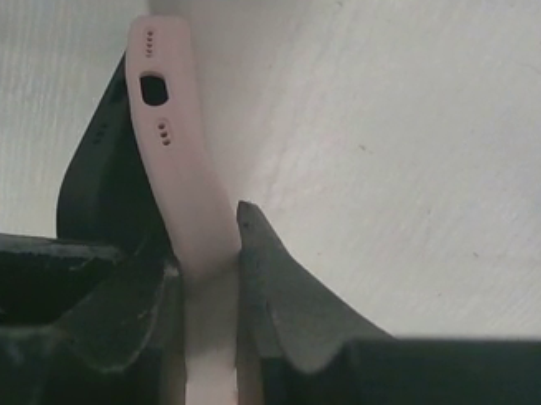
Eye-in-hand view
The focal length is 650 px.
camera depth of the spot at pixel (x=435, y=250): 220 millimeters
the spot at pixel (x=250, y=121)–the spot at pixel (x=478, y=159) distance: 67 millimeters
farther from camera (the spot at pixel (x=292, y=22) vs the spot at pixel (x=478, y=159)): the spot at pixel (x=478, y=159)
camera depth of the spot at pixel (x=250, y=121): 182 millimeters
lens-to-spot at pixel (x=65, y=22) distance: 160 millimeters
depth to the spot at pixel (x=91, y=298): 90 millimeters
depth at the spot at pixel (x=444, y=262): 224 millimeters
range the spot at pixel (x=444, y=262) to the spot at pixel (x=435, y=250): 7 millimeters
